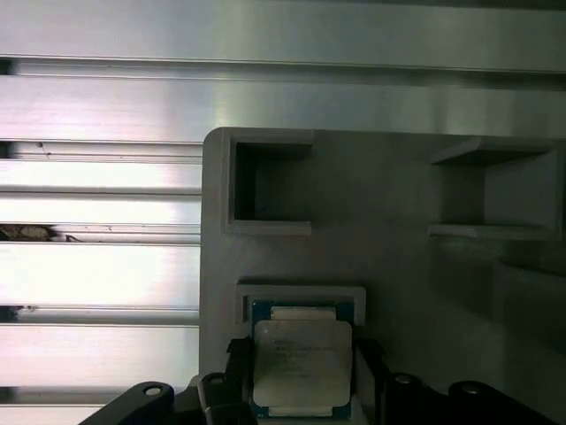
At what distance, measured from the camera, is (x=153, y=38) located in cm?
16.7

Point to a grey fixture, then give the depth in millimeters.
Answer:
[398,266], 167 millimeters

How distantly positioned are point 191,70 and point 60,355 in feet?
0.51

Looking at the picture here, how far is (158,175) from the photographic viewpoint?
0.17 metres

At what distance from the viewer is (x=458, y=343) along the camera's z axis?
0.553ft

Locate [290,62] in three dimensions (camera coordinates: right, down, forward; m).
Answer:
(0.004, -0.075, 0.170)

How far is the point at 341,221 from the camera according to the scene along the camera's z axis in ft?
0.54

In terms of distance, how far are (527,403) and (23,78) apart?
0.29m

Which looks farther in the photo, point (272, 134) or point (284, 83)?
point (284, 83)

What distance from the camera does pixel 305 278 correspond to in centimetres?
16.5

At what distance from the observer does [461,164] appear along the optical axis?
16.1 centimetres

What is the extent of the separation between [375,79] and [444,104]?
0.04 metres

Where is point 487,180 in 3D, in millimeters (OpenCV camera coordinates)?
(95, -17, 161)

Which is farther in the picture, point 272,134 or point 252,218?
point 252,218

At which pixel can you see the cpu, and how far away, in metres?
(302, 361), 0.147 metres

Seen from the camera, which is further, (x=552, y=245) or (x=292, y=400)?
(x=552, y=245)

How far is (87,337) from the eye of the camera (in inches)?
6.70

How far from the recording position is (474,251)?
0.550 ft

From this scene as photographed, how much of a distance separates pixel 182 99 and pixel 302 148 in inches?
2.74
